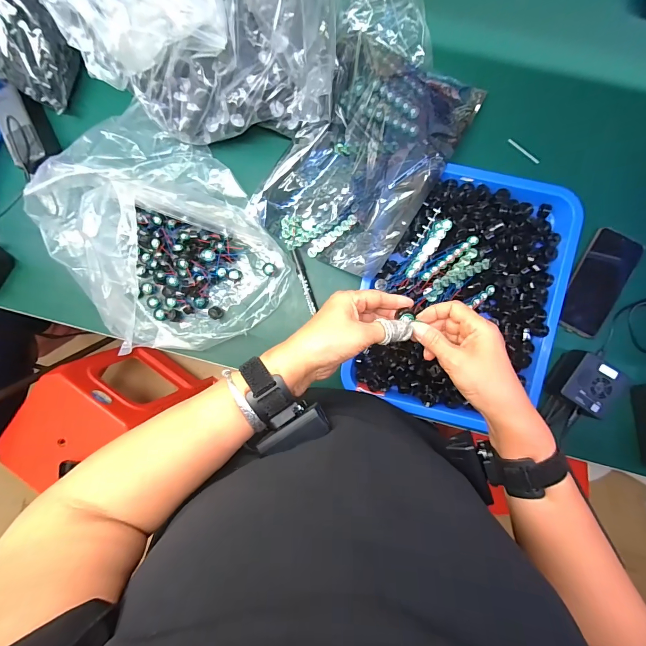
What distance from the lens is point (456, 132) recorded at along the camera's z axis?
0.508 metres

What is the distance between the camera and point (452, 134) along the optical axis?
0.508m

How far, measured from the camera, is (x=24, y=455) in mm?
849

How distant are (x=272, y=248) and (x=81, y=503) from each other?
40.3cm

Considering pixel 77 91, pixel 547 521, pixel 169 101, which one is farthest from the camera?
pixel 77 91

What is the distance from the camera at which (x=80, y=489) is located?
239 mm

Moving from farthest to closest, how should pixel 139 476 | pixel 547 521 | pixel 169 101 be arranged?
pixel 169 101, pixel 547 521, pixel 139 476

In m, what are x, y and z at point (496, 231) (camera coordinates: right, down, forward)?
(0.250, -0.131, 0.482)

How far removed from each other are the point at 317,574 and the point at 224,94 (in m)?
0.549

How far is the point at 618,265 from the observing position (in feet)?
1.678

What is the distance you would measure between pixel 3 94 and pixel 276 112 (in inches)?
17.61

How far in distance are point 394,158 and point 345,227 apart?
123mm

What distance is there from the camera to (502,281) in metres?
0.512

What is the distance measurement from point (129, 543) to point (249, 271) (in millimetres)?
404

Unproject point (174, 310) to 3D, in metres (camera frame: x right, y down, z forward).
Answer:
(-0.247, -0.021, 0.555)

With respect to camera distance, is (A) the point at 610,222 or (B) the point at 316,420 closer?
(B) the point at 316,420

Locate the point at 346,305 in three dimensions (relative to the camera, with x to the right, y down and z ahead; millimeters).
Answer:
(23, -17, 324)

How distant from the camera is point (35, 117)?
547 mm

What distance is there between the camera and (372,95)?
495mm

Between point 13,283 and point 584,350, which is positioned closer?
point 584,350

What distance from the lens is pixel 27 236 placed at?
579mm

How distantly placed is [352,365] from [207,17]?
0.482 metres

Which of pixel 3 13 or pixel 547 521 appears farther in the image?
pixel 3 13
